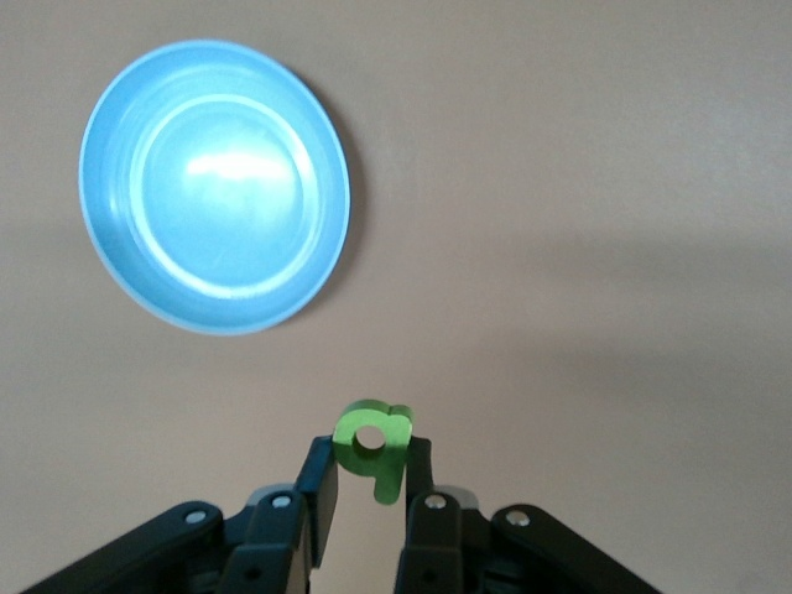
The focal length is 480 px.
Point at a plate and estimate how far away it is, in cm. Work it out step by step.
Position in the image: (215, 178)
Opposite edges: (214, 41), (214, 333)
Size in pixels = 333 - 41 = 292 px
Real size: about 19.9 cm
Depth = focal length * real size / size in pixels = 480 * 19.9 / 292 = 32.7 cm
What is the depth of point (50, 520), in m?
0.447
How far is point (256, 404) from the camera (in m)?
0.394
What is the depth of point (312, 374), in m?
0.382
